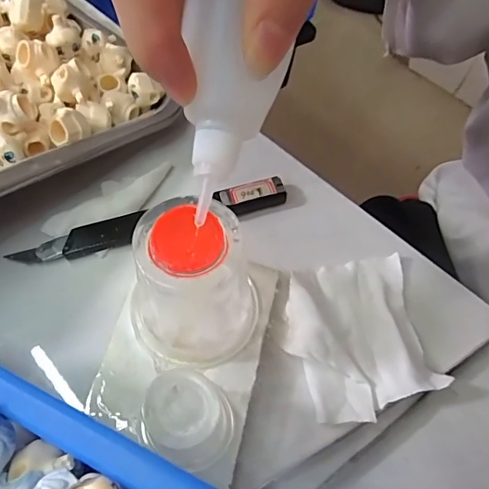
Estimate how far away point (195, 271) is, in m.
0.154
